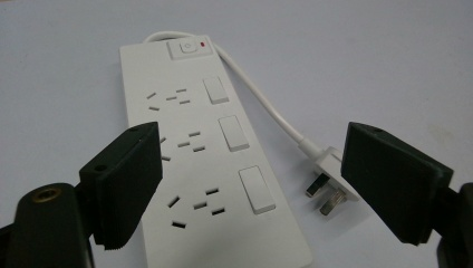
Is the switch at column 261, row 201's width under 3 centimetres? True or false?

true

Tell me the distance between the camera and the power strip. Measure in centimeters. A rough figure will do. Write numbers in words.

fourteen centimetres

What's your best estimate of how long the switch at column 261, row 201 is (centimeters)? A rough figure will do. Write numbers in words.

three centimetres

Camera-to-switch at column 261, row 201 range (centimeters)? A rough figure will do. Write numbers in words.

fourteen centimetres

